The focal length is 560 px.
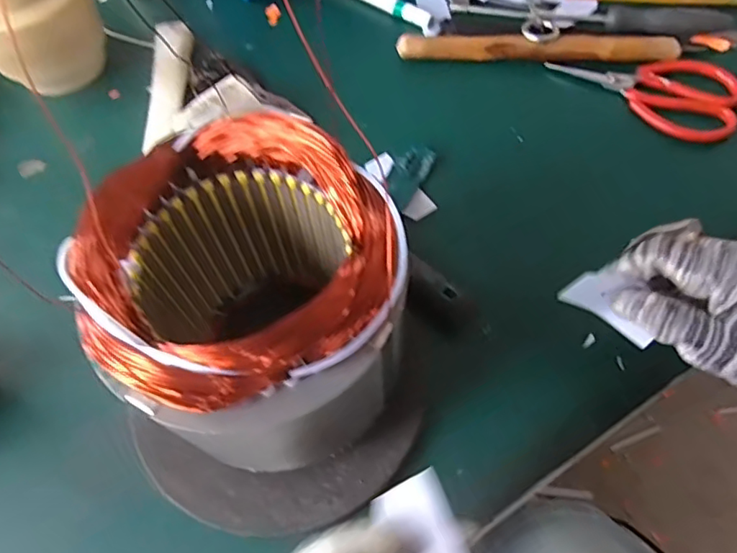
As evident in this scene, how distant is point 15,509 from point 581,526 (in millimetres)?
465

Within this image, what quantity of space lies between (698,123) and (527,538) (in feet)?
1.269

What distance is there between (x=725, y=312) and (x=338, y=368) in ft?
0.666

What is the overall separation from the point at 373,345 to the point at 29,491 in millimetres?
291

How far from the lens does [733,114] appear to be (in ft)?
1.540

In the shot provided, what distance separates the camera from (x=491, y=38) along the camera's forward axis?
51.1 centimetres

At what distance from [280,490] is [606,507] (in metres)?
0.862

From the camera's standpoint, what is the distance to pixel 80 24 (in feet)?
1.657

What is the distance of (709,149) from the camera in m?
0.470

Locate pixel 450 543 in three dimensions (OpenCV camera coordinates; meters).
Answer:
(0.031, 0.102, 0.214)

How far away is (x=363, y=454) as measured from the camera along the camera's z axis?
1.156 feet

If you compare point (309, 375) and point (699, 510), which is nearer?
point (309, 375)

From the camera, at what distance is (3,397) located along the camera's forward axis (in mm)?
405

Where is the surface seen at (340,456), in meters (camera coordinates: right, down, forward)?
(-0.018, 0.115, 0.355)

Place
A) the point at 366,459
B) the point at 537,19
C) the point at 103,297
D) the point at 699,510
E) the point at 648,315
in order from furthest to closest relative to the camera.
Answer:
the point at 699,510
the point at 537,19
the point at 366,459
the point at 648,315
the point at 103,297

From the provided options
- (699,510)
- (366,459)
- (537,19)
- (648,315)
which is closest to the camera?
(648,315)

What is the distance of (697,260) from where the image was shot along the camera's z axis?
0.292 meters

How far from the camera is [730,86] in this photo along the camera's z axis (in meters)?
0.488

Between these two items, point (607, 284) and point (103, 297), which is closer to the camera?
point (103, 297)

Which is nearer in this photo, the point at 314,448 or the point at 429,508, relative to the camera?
the point at 429,508

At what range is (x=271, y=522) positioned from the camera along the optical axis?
1.098 feet

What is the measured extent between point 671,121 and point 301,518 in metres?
0.428

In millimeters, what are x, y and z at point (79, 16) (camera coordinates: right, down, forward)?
(-261, -235, 501)
